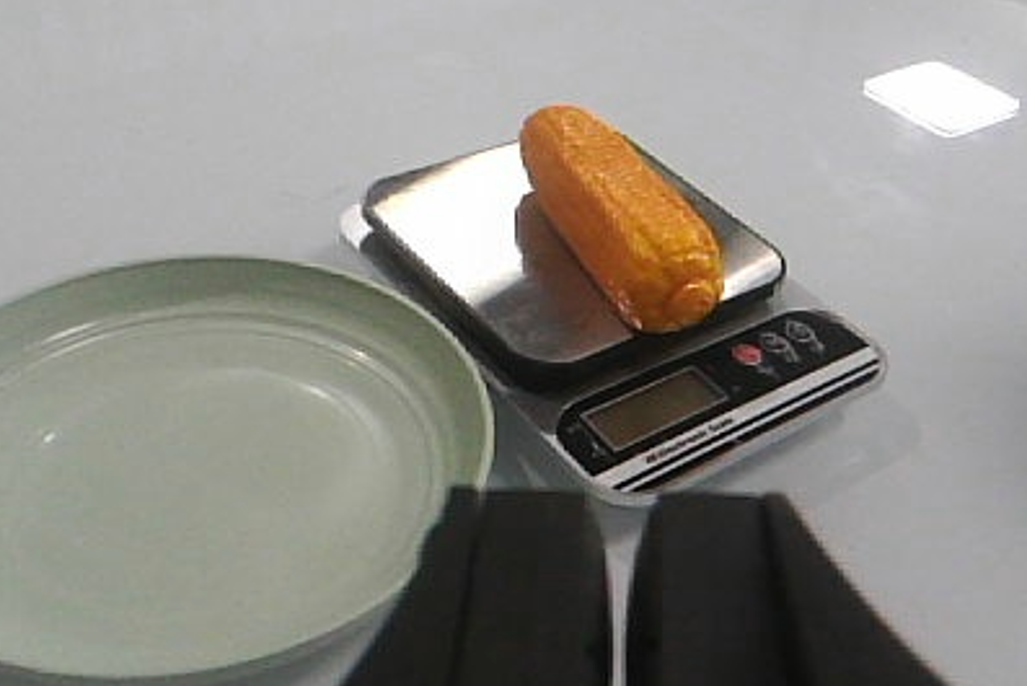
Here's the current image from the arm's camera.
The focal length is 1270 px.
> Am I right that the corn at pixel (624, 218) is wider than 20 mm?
Yes.
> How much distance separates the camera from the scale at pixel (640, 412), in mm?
459
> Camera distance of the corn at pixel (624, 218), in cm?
47
